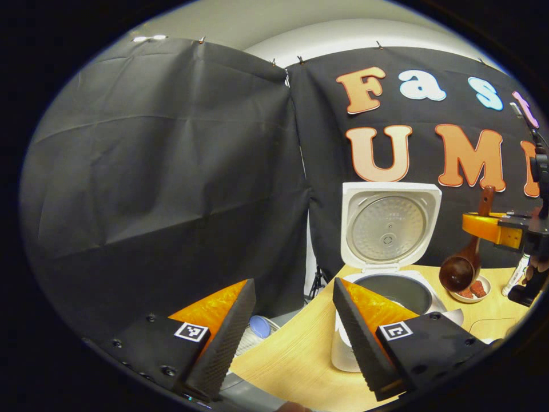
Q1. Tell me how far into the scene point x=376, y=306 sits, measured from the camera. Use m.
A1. 0.084 m

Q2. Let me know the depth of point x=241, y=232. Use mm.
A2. 726 mm

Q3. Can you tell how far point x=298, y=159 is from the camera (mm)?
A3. 1011 mm

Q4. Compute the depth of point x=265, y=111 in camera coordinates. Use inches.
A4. 32.0 in

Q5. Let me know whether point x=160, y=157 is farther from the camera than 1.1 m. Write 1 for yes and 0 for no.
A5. 0

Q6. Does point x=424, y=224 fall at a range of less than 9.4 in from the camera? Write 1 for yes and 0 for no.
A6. 0

